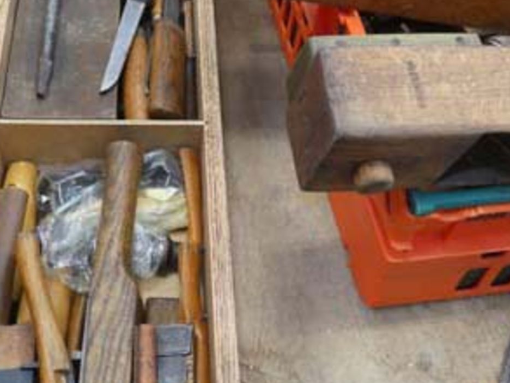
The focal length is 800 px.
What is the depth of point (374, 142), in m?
0.465
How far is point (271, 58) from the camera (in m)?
0.850
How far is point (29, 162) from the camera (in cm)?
80.8
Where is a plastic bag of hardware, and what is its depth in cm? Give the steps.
Pixel: (84, 218)
Opposite edges: (38, 231), (184, 203)
Apparent size = sqrt((184 - 38)^2 + (231 - 203)^2) = 149 px
Real size ≈ 14.4 cm
Depth = focal length * real size / apparent size = 800 * 14.4 / 149 = 77.3 cm
